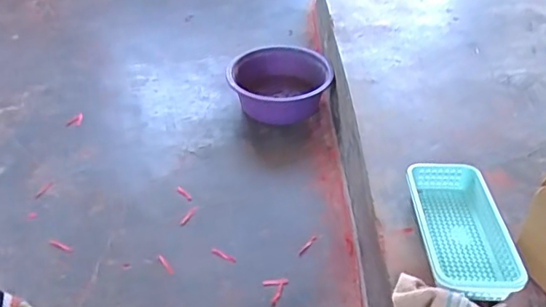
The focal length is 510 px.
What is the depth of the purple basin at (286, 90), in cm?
138.2
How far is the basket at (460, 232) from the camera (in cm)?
82.2
